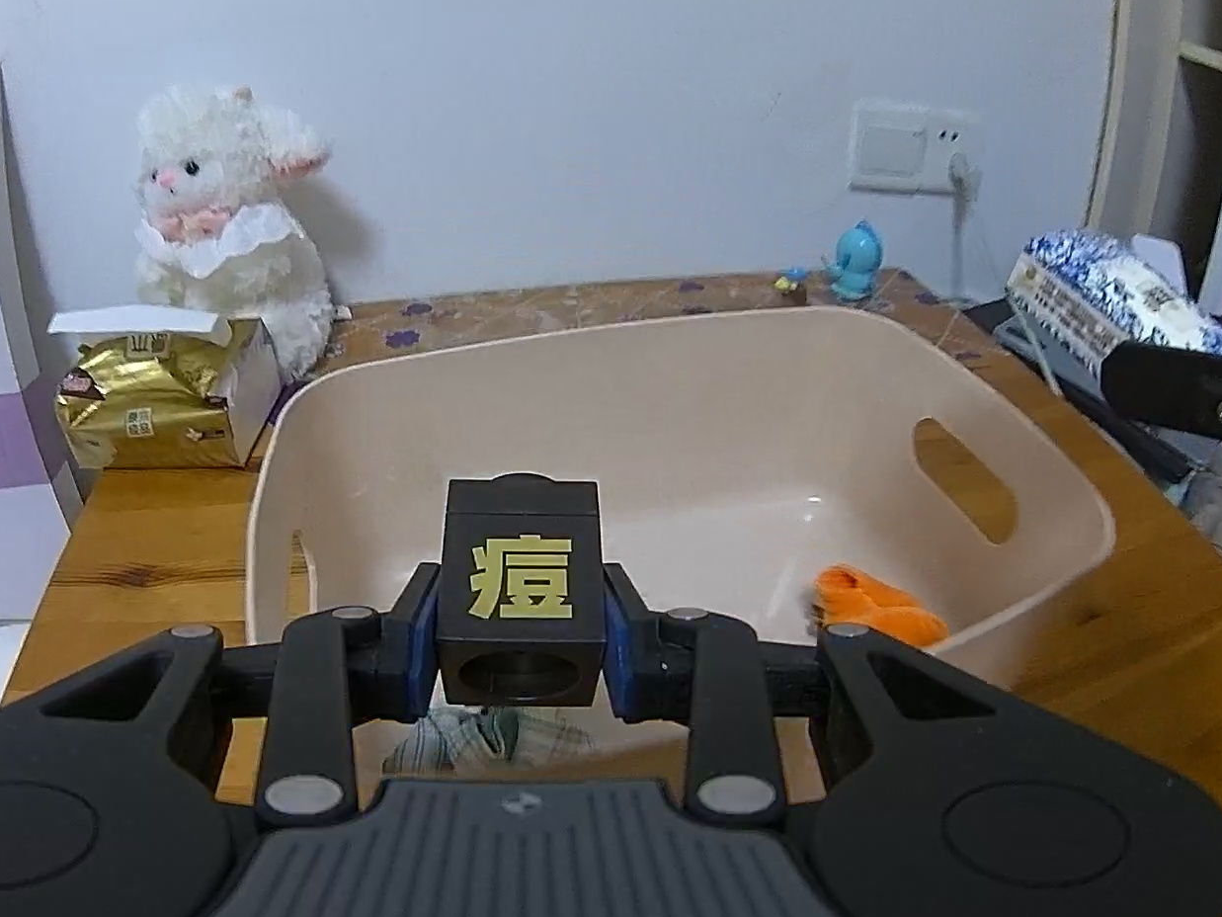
(1) Please work out how wide the small black box is. I need it in cm. Leave out the unit.
Solution: 3.0
(2) Could you tell me how long the small black box is in the real world? I need it in cm. Leave out the unit.
Solution: 4.6
(3) Report the depth value at the gold packet. I need it in cm. Leave out the unit.
Solution: 43.6
(4) Now determine: the plush lamb or the small black box, which is farther from the camera?
Solution: plush lamb
